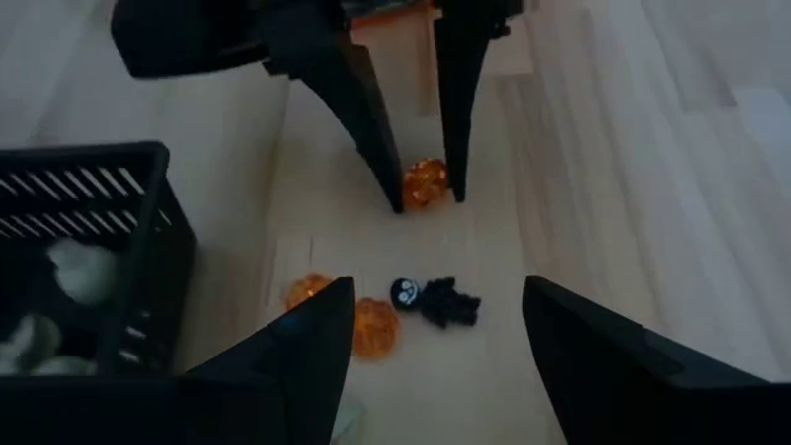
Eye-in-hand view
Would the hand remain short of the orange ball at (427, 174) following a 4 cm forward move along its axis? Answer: Yes
